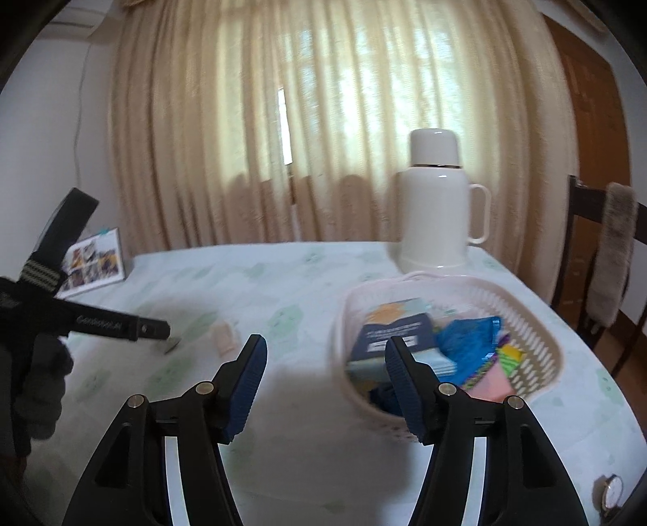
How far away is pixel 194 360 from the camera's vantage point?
0.809 ft

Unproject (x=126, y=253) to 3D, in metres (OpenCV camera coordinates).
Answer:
(-1.174, -0.119, 1.131)

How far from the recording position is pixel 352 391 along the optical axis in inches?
4.61

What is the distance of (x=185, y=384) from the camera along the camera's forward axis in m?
0.210

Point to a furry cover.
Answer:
[613,251]

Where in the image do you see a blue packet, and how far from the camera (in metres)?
[471,340], 0.126 metres

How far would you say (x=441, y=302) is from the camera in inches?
9.25

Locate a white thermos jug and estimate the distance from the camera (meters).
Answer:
[435, 214], 0.340 meters

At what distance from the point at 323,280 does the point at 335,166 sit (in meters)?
0.612

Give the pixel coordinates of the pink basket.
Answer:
(538,340)

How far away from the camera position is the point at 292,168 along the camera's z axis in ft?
2.919

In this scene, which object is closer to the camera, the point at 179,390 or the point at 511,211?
the point at 179,390

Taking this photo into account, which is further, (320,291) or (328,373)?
(320,291)

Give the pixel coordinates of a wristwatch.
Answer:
(613, 492)

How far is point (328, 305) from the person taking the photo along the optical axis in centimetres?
34.3

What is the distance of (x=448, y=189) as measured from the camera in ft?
1.045

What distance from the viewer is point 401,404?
0.270 feet

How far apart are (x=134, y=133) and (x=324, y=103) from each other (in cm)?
95.9

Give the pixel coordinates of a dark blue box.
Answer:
(394, 330)

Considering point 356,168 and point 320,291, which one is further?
point 356,168

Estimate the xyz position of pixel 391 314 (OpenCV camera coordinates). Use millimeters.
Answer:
(55, 33, 196)

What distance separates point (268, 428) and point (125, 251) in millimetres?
1507

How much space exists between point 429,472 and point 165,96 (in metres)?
1.347
